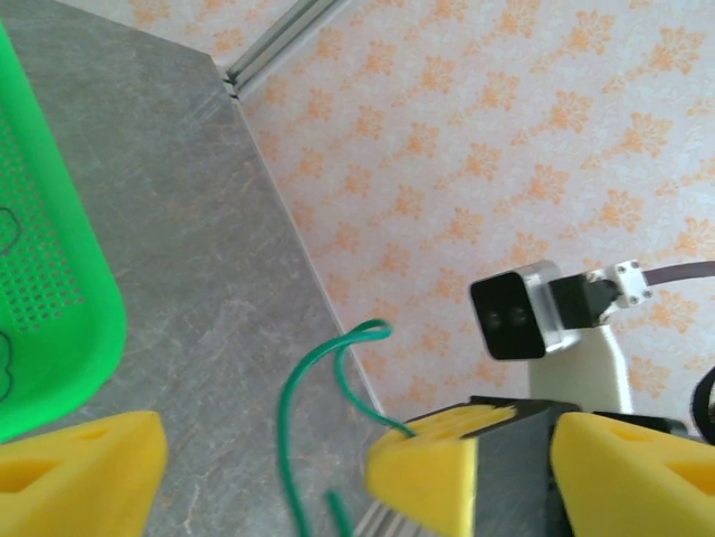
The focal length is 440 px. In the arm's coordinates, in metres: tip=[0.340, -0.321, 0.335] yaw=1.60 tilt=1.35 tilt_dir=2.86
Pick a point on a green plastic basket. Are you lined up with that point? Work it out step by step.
Green plastic basket: pixel (63, 321)
Where the gripper would land, going straight down: left of the image
Error right in the image ≈ -0.003 m
Error up in the image ≈ 0.139 m
Image right, in the arm's axes = (cos(yaw), sin(yaw)) = (cos(1.60), sin(1.60)) = (-0.029, 1.000)
Image up, in the arm's axes = (-sin(yaw), cos(yaw)) = (-1.000, -0.029)
Move = error right × image right + error up × image up = -0.003 × (-0.029, 1.000) + 0.139 × (-1.000, -0.029) = (-0.139, -0.007) m
Goal = tip + move = (0.340, -0.321) + (-0.139, -0.007) = (0.201, -0.328) m
Length of the move = √((-0.139)² + (-0.007)²) = 0.139 m
Lined up (within 0.02 m)? 0.139 ≥ 0.02, so no
